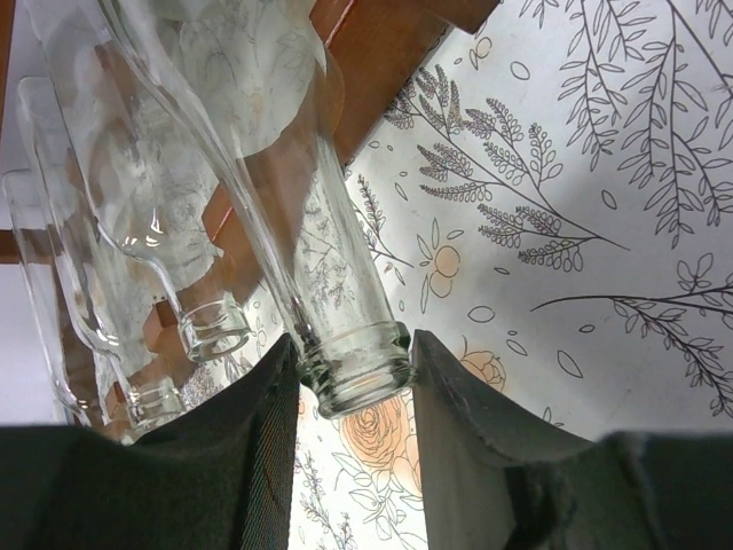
Let me know the depth of the spot at pixel 459,482. Answer in centimetres. Format: JSON Answer: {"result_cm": 7.6}
Of the spot at pixel 273,206 and the spot at pixel 265,376, which is a longer way from the camera? Format: JSON Answer: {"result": "spot at pixel 273,206"}
quick q: the spot at pixel 359,334 farther from cam than the spot at pixel 507,290? Format: JSON Answer: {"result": false}
So how much further back is the spot at pixel 36,253 than the spot at pixel 339,414, then? Answer in centimetres. Format: JSON Answer: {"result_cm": 24.9}
Estimate, in the real 3D scene, the distance from the spot at pixel 265,376 to the spot at pixel 459,482. Answer in centimetres. Format: JSON Answer: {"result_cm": 4.6}
